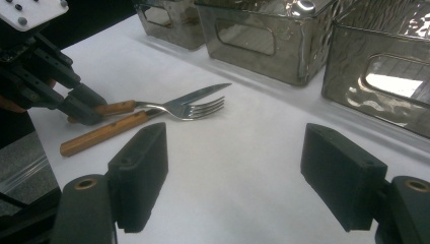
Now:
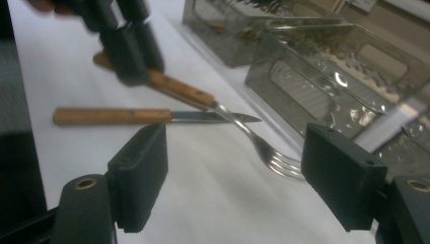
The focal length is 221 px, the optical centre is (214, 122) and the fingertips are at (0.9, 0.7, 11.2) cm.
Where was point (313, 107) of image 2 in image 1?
[264, 46]
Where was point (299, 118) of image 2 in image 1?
[260, 62]
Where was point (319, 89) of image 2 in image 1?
[258, 28]
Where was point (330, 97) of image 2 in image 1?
[268, 29]
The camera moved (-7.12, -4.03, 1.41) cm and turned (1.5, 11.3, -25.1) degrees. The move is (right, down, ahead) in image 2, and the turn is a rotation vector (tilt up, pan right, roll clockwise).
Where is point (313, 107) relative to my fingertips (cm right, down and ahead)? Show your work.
In image 1: (264, 46)
Lens distortion: small
Corrected for the turn = (264, 46) rotated by (-1.5, -11.3, 25.1) degrees = (246, 73)
Parallax in x = 246 - 313 = -67 px
Pixels from centre = 246 - 214 = 32 px
Depth = (focal length * move right - pixels from centre * move ahead) / parallax = (221 * (-7.12) - 32 * 1.41) / (-67) = (-1573.52 - 45.12) / (-67) = -1618.64 / (-67) = 24.2 cm
Right of the camera = (x - centre x) * depth / focal length = (313 - 214) * 24.2 / 221 = 10.8 cm
Down from the camera = (y - centre y) * depth / focal length = (107 - 122) * 24.2 / 221 = -1.6 cm
Offset = (right, down, depth) - fingertips = (10.8, -1.6, 24.2) - (0.9, 0.7, 11.2) = (9.9, -2.3, 13.0) cm
Between the fingers? no
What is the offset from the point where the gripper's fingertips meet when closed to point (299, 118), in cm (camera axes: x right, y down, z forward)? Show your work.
In image 1: (260, 62)
Lens distortion: small
Corrected for the turn = (260, 62) rotated by (-1.5, -11.3, 25.1) degrees = (236, 85)
Parallax in x = 236 - 299 = -63 px
Pixels from centre = 236 - 214 = 22 px
Depth = (focal length * move right - pixels from centre * move ahead) / parallax = (221 * (-7.12) - 22 * 1.41) / (-63) = (-1573.52 - 31.02) / (-63) = -1604.54 / (-63) = 25.5 cm
Right of the camera = (x - centre x) * depth / focal length = (299 - 214) * 25.5 / 221 = 9.8 cm
Down from the camera = (y - centre y) * depth / focal length = (118 - 122) * 25.5 / 221 = -0.5 cm
Offset = (right, down, depth) - fingertips = (9.8, -0.5, 25.5) - (0.9, 0.7, 11.2) = (8.9, -1.2, 14.3) cm
Between the fingers? no
